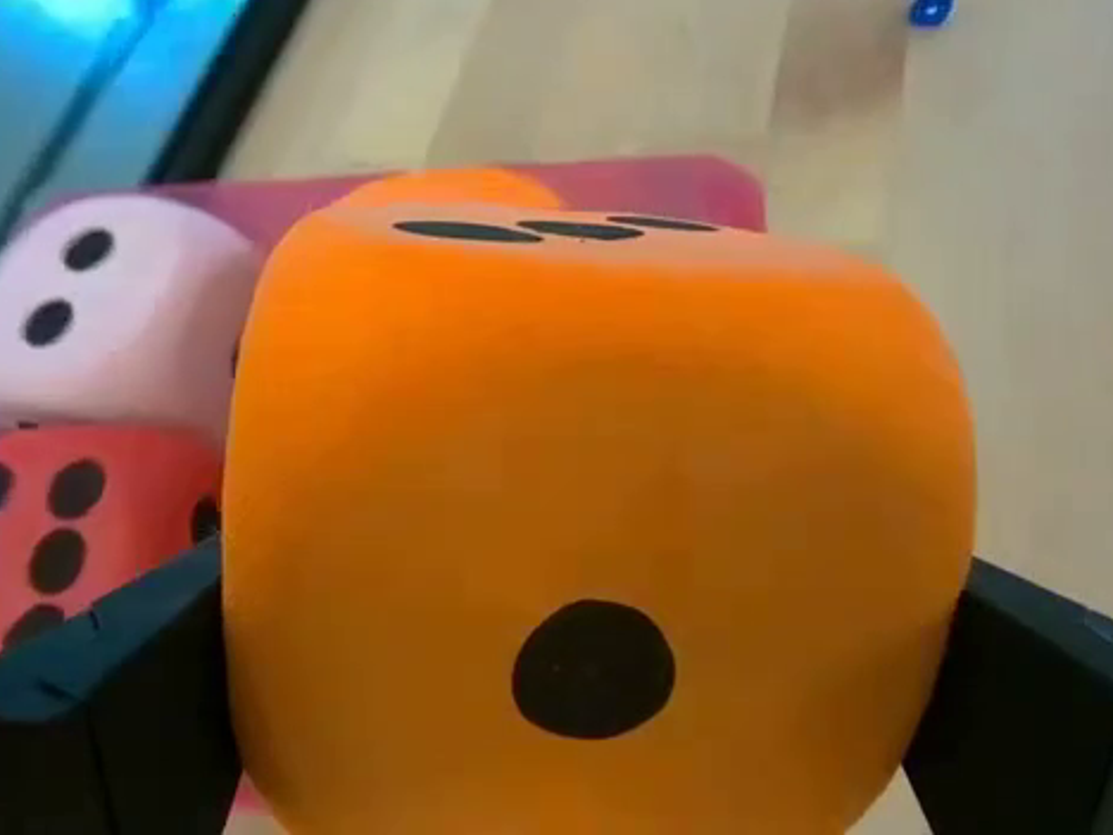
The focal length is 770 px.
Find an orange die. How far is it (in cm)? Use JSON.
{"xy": [595, 503], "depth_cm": 7.0}
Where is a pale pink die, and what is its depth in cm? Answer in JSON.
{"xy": [96, 300], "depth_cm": 22.7}
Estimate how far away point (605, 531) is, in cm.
7.1
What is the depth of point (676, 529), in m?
0.071
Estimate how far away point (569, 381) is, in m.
0.068
